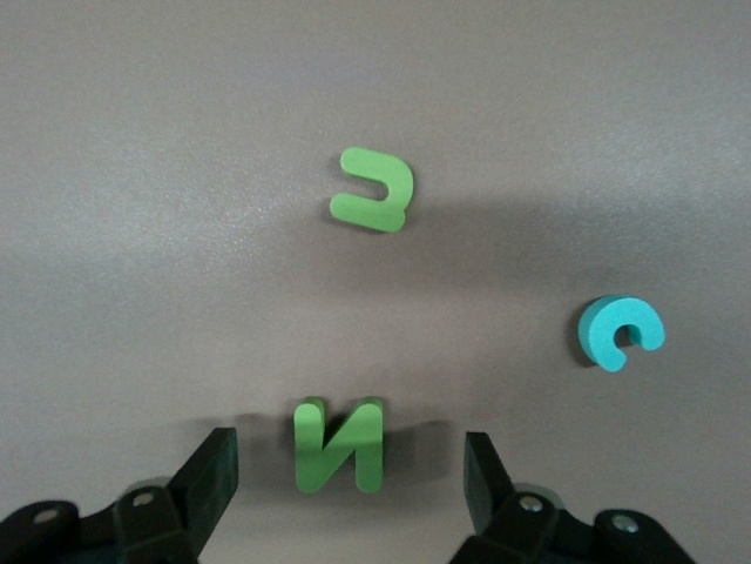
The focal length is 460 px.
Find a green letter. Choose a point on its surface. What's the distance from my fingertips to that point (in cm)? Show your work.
Where the fingertips would meet: pixel (350, 459), depth ≈ 16.4 cm
Green letter: pixel (360, 434), depth ≈ 15.5 cm
Forward = object depth - fingertip depth = 15.5 - 16.4 = -0.9 cm
Right of the fingertips ≈ 0.4 cm
Down from the fingertips ≈ -1.2 cm
Distance = √(forward² + right² + down²) = √((-0.9)² + 0.4² + (-1.2)²) = 1.6 cm
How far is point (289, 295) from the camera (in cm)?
15.4
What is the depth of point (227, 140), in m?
0.148
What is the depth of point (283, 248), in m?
0.152
